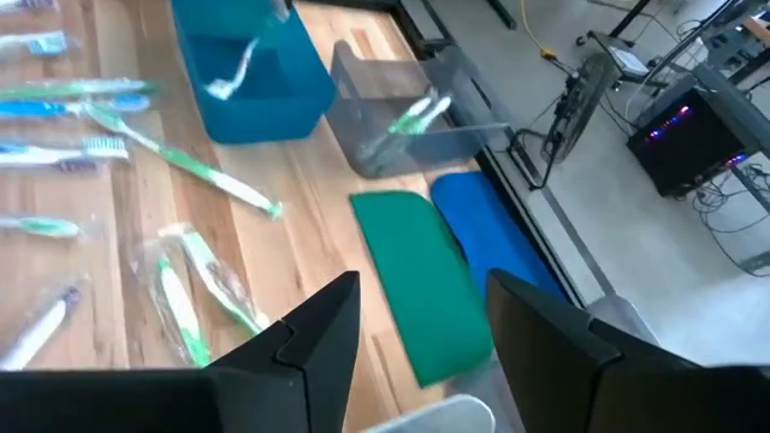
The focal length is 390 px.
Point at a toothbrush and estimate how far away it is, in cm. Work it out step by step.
Pixel: (105, 116)
Edges: (84, 105), (280, 211)
Apparent span = √((280 - 84)² + (211 - 105)²) = 223 px
Real span ≈ 19.8 cm
Depth = focal length × real span / apparent span = 390 × 19.8 / 223 = 34.6 cm
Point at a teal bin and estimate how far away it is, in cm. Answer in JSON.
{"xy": [271, 112], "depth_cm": 36.8}
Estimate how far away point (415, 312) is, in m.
0.366
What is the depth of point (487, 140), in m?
0.474
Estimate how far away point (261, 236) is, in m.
0.351
